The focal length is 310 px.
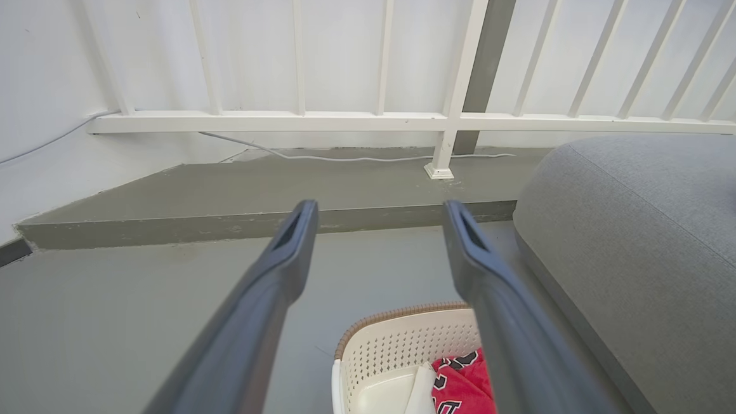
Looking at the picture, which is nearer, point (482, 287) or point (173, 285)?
point (482, 287)

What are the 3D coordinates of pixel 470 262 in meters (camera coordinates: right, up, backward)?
(0.027, -0.014, -0.081)

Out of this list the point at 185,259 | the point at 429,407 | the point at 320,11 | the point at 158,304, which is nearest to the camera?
the point at 429,407

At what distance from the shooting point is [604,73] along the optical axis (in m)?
0.987

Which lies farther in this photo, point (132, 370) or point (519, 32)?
point (519, 32)

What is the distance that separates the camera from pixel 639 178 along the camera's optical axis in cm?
46.0

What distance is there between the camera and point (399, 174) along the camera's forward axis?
889 mm

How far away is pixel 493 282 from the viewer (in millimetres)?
75

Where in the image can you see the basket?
(401,342)

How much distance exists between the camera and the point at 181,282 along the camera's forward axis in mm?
631

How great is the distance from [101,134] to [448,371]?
84.2 centimetres

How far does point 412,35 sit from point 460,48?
234mm

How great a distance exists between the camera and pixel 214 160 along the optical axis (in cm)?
88.1

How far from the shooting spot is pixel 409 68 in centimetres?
93.0

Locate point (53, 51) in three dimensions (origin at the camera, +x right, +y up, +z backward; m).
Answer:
(-0.579, 0.286, -0.528)

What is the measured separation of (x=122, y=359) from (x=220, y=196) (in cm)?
37.1

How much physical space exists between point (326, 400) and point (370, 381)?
0.073m

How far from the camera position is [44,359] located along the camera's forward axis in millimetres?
488
